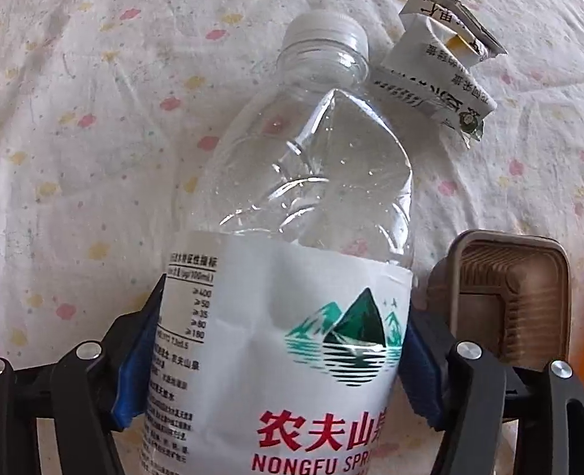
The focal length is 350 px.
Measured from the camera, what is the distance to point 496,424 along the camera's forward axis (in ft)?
0.182

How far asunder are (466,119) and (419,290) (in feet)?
0.230

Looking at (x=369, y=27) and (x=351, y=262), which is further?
(x=369, y=27)

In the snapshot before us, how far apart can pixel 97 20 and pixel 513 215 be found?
23.6 cm

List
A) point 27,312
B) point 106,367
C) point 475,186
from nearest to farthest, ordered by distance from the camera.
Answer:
point 106,367 < point 27,312 < point 475,186

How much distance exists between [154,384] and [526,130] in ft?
0.659

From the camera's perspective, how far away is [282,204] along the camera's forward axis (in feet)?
0.311

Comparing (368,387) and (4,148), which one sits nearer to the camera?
(368,387)

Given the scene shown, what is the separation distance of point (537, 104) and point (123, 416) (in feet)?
0.772

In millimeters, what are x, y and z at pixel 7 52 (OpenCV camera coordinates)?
(-166, -102, 129)

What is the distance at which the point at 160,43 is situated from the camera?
0.456 feet

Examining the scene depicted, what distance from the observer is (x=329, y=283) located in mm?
76

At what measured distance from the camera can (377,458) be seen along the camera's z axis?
119mm

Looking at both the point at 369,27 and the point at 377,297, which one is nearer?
the point at 377,297

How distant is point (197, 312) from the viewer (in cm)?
7.7

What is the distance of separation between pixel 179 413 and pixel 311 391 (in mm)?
31

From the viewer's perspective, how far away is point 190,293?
7.9 centimetres

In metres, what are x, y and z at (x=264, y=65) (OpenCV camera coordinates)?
(-0.012, -0.076, 0.141)

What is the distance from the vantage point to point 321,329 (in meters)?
0.074

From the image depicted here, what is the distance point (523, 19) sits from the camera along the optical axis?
17.0 centimetres

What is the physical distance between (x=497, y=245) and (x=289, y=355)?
0.287 ft

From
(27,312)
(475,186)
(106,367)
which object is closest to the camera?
(106,367)

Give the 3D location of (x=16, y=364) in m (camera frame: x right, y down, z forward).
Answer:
(-0.117, 0.060, 0.108)
